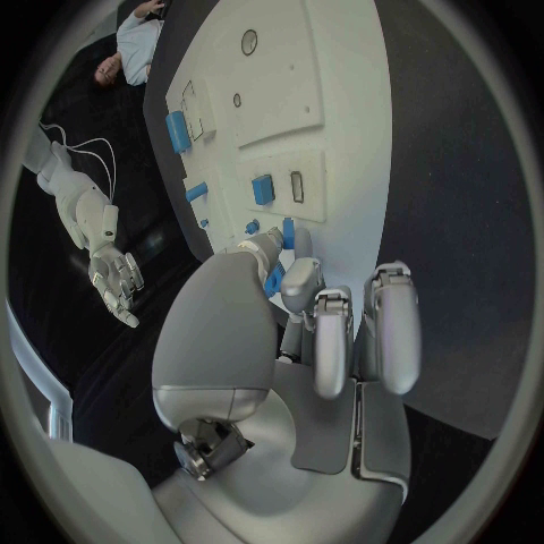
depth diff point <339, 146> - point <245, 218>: -130 mm
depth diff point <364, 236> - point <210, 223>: -178 mm
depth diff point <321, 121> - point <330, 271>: -76 mm
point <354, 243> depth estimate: 132 mm
